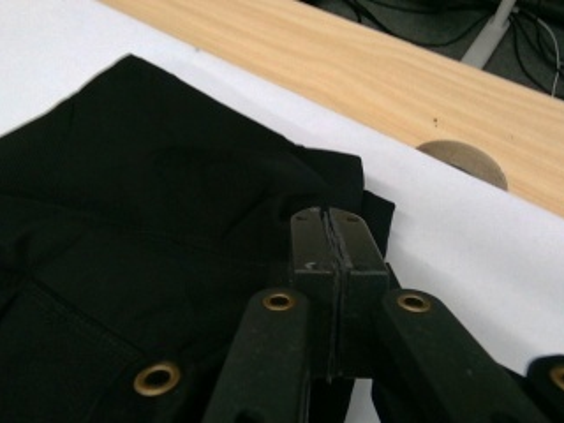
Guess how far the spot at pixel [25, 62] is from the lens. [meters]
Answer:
Depth: 0.208 m.
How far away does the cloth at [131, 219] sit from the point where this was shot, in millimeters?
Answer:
It's 141 mm away.
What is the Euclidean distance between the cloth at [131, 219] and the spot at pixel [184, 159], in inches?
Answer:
Roughly 1.4 in in a straight line.
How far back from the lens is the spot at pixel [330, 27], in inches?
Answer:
Looks like 10.0 in.
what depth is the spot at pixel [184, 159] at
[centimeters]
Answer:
Estimated at 16.2 cm.
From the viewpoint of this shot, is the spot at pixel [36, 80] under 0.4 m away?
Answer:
Yep
